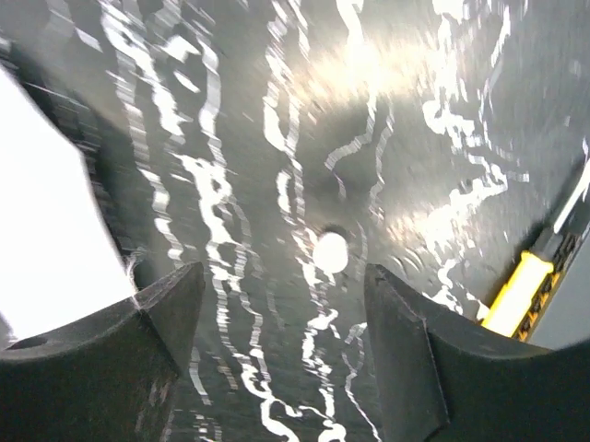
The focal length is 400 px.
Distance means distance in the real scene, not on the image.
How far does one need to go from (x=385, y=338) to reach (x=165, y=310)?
0.062 metres

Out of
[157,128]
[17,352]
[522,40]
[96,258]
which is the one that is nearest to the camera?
[17,352]

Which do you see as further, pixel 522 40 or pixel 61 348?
pixel 522 40

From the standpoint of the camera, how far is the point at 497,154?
9.61 inches

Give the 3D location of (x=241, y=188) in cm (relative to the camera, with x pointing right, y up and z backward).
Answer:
(-3.6, 2.2, -27.1)

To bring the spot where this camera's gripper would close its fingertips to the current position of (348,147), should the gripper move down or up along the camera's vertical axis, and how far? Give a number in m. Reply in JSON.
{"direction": "up", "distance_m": 0.066}

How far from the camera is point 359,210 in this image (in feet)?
0.869

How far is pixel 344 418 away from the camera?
0.311 metres

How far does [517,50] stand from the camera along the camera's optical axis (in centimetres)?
22.7

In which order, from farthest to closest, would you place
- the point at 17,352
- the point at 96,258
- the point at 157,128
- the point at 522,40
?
the point at 96,258, the point at 157,128, the point at 522,40, the point at 17,352

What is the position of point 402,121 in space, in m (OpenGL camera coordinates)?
(0.066, 0.062, -0.246)

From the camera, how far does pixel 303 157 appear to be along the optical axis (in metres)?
0.260

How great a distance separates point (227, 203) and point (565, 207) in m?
0.216

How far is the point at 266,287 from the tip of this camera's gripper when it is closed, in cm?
14.3

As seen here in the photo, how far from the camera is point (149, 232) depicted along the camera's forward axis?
289mm

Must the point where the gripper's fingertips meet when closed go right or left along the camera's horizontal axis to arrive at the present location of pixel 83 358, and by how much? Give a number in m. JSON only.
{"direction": "left", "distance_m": 0.031}

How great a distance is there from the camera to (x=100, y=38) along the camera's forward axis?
256 mm

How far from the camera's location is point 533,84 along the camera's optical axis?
0.231 m

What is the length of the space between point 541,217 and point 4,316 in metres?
0.408

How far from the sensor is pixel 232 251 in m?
0.284

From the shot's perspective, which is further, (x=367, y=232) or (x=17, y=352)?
(x=367, y=232)

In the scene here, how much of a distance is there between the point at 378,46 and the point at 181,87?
12.6 cm

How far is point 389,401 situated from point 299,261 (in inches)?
6.83

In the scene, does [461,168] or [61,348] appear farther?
[461,168]

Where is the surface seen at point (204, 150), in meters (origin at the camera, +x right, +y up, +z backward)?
(-0.060, 0.047, -0.267)

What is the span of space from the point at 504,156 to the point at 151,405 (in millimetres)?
236

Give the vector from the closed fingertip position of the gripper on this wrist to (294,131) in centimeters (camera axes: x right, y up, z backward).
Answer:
(0.5, 7.7, -10.7)
